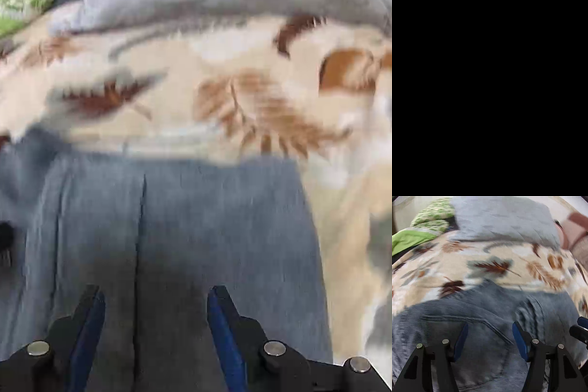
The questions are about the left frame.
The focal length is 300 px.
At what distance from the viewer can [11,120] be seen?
303 mm

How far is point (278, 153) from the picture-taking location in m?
0.23

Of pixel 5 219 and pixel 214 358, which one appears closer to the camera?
pixel 214 358

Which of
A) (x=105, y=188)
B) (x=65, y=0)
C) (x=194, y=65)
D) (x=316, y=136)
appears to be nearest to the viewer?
(x=105, y=188)

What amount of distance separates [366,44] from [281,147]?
31.6cm

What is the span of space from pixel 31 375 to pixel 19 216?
169 mm

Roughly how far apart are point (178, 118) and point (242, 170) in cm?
10.6

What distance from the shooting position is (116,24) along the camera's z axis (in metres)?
0.42

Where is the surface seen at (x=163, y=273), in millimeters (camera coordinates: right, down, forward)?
(-18, 45, 165)

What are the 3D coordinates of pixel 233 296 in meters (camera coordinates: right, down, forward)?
(0.022, 0.055, 0.155)

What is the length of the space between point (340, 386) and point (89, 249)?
15.3cm

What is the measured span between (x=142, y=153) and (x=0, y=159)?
0.439 ft

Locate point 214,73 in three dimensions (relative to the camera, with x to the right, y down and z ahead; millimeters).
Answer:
(25, -142, 322)

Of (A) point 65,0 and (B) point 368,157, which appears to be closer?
(B) point 368,157

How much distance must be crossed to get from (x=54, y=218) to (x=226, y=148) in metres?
0.14

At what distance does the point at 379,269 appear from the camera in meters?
0.16

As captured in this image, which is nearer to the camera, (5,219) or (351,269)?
(351,269)

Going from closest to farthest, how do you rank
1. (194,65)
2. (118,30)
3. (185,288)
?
(185,288)
(194,65)
(118,30)

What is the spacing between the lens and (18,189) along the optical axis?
209 mm

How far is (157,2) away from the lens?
1.293 ft

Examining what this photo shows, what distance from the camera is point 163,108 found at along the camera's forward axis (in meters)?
0.29

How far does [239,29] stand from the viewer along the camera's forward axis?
0.40 m

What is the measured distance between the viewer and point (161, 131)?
264 mm
